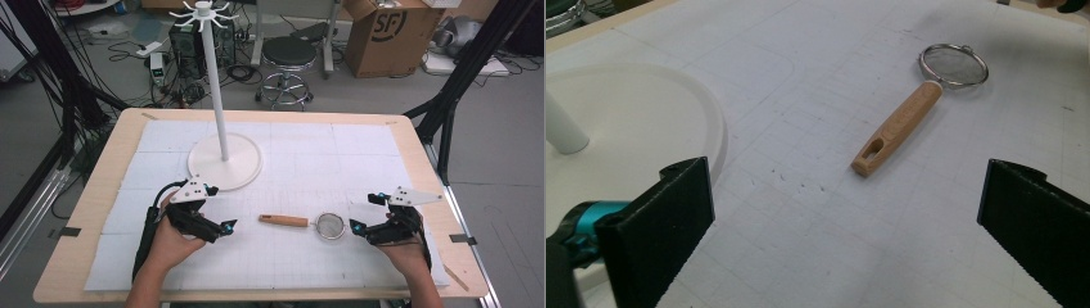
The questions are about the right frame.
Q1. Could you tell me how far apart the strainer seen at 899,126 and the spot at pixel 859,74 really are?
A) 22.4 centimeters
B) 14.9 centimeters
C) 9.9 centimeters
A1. C)

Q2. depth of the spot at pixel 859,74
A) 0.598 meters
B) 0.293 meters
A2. B)

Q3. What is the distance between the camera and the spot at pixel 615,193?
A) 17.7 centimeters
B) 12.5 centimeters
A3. A)

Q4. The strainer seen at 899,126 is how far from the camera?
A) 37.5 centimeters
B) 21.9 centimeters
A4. B)

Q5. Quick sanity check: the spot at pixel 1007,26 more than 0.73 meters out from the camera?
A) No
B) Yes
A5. A)

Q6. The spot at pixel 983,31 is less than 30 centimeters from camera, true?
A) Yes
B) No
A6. B)

